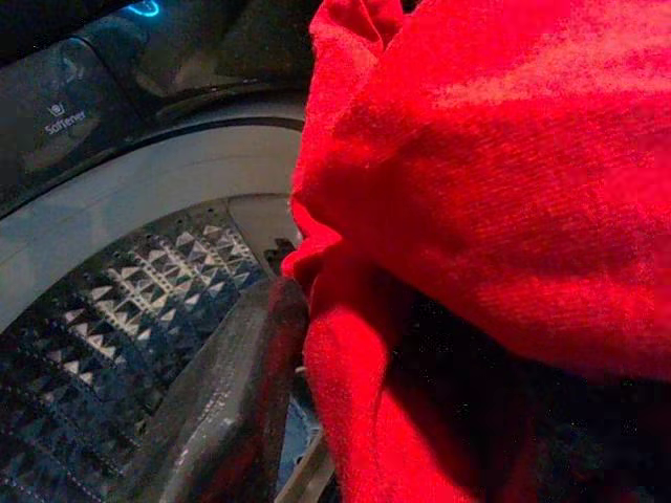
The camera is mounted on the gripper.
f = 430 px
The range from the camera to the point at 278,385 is 7 centimeters.
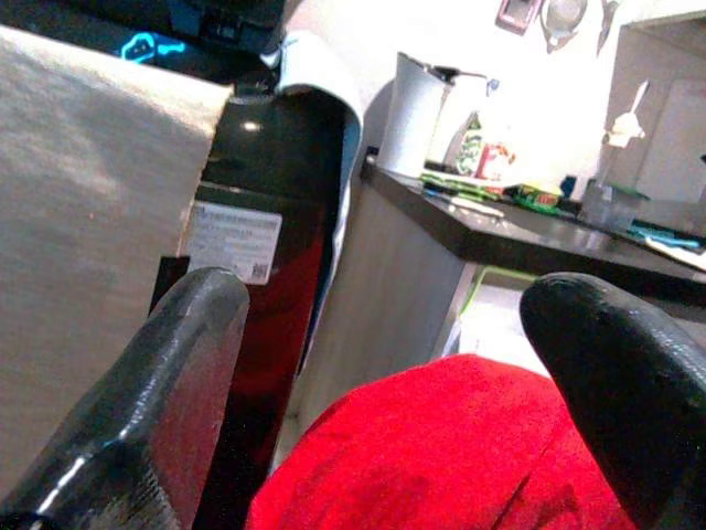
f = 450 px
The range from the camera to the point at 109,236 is 26 centimeters.
